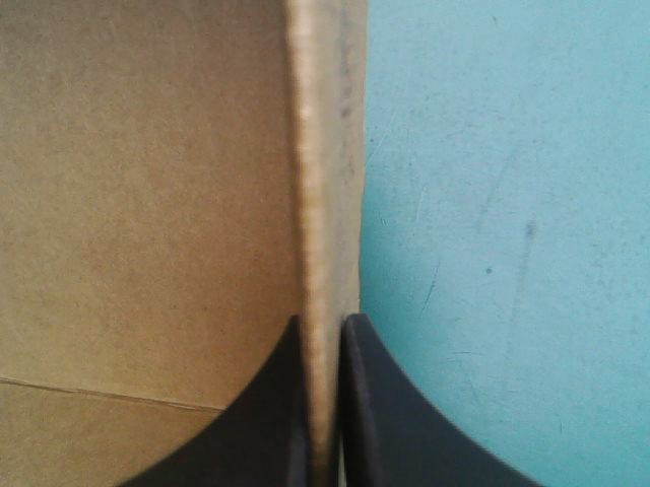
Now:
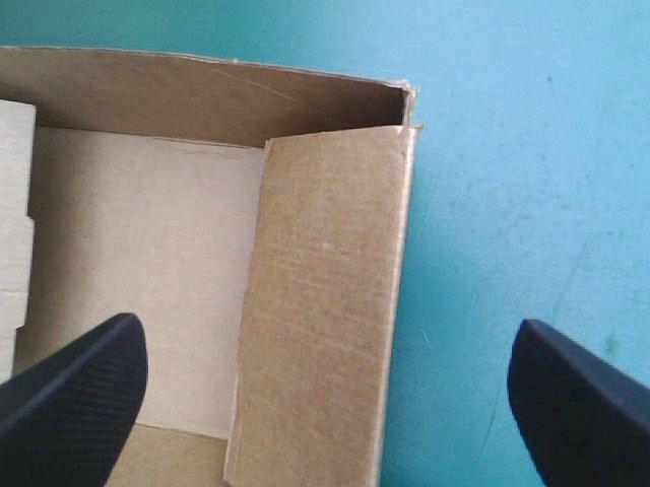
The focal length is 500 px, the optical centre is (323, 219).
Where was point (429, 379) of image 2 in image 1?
[382, 254]
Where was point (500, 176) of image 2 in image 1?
[452, 91]
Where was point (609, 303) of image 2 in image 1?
[531, 196]
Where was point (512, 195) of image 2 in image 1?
[460, 107]
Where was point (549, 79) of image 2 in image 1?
[495, 18]
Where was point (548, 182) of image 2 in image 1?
[489, 98]
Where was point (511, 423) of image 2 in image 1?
[447, 291]
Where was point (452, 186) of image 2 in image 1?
[413, 97]
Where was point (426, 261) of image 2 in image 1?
[387, 157]
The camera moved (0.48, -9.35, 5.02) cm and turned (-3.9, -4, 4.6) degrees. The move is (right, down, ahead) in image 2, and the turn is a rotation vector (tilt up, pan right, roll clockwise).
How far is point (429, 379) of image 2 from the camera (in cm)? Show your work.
In image 1: (382, 254)
Lens distortion: small
Corrected for the turn = (382, 254) rotated by (3.9, 4, -4.6) degrees = (419, 214)
Parallax in y = 214 − 379 = -165 px
Pixels from centre = 214 − 219 = -5 px
Depth = (focal length × move down − pixels from centre × move ahead) / parallax = (500 × (-9.35) − (-5) × 5.02) / (-165) = (-4675 − (-25.1)) / (-165) = -4649.9 / (-165) = 28.2 cm
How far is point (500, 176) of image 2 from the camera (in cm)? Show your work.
In image 1: (452, 91)
Lens distortion: small
Corrected for the turn = (452, 91) rotated by (3.9, 4, -4.6) degrees = (480, 39)
Parallax in y = 39 − 176 = -137 px
Pixels from centre = 39 − 219 = -180 px
Depth = (focal length × move down − pixels from centre × move ahead) / parallax = (500 × (-9.35) − (-180) × 5.02) / (-137) = (-4675 − (-903.6)) / (-137) = -3771.4 / (-137) = 27.5 cm
